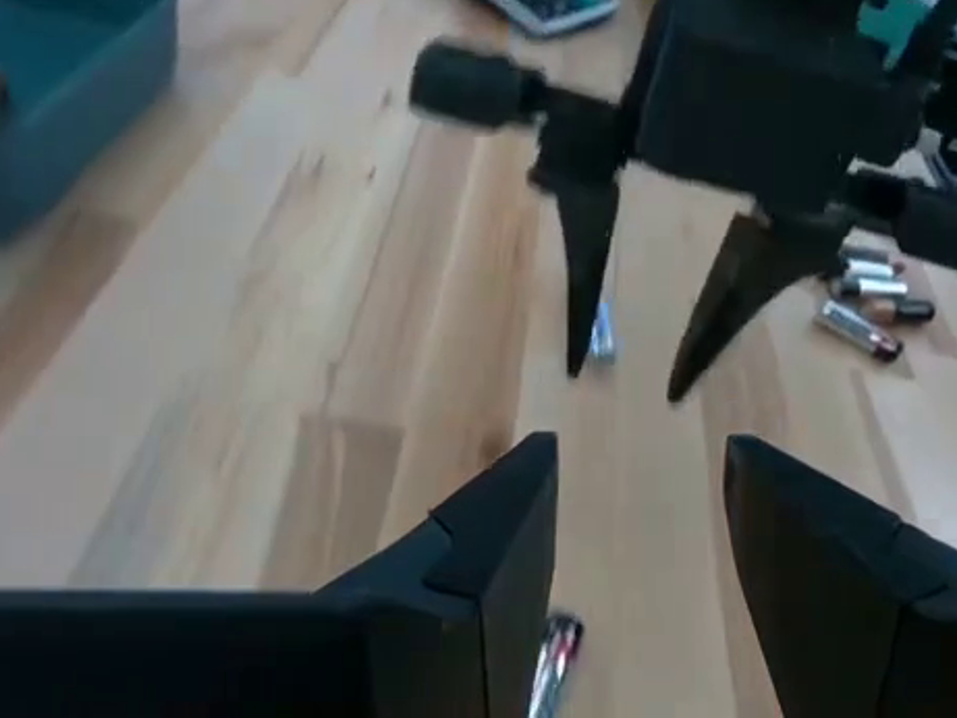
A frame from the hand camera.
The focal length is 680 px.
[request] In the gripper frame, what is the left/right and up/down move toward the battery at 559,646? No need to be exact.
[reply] It's 2 centimetres left and 12 centimetres down in the gripper's frame.
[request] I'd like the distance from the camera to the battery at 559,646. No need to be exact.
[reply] The depth is 23 centimetres.
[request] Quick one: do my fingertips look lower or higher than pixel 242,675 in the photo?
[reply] In the photo, the fingertips appear higher than pixel 242,675.
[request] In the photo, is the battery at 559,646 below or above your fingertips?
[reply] The battery at 559,646 appears below the fingertips in the photo.
